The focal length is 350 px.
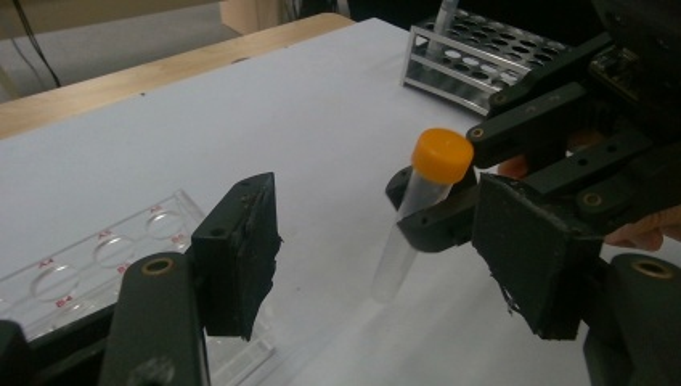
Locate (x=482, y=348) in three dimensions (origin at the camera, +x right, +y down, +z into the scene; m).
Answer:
(0.088, 0.096, 0.215)

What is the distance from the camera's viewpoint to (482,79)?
37.5 centimetres

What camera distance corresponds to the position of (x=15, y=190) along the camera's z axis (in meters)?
0.267

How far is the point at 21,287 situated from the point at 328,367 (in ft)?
0.494

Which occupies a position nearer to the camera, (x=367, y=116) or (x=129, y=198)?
(x=129, y=198)

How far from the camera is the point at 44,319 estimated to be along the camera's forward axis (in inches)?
5.40

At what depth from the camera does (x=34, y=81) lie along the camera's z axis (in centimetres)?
123.7

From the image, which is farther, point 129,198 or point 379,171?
point 379,171

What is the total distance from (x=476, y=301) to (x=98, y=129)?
0.358 m

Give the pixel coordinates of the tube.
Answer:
[397,256]

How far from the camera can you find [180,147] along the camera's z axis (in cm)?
31.8

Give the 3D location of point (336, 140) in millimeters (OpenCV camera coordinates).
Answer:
(-4, -52, 347)

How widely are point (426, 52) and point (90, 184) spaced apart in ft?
1.190

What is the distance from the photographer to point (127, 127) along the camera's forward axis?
33.0 cm

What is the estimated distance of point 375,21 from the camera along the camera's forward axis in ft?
1.892

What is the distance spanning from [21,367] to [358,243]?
0.722 feet

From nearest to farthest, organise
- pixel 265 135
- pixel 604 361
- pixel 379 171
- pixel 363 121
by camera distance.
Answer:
pixel 604 361 → pixel 379 171 → pixel 265 135 → pixel 363 121

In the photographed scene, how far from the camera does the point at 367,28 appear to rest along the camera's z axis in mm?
555
